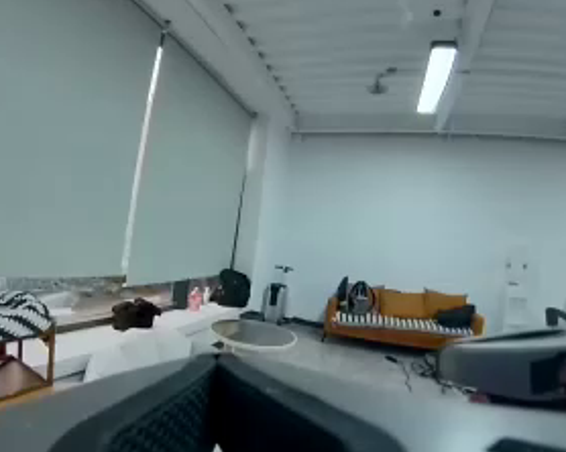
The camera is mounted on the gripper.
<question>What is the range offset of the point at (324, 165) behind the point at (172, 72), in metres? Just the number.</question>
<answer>2.19</answer>
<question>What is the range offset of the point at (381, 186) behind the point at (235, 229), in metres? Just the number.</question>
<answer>0.60</answer>
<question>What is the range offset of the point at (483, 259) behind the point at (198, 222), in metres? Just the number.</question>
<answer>0.97</answer>
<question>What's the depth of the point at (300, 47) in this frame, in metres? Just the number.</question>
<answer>2.66</answer>
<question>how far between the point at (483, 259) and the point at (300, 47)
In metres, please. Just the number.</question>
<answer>3.17</answer>
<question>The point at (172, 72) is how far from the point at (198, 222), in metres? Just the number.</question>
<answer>1.28</answer>
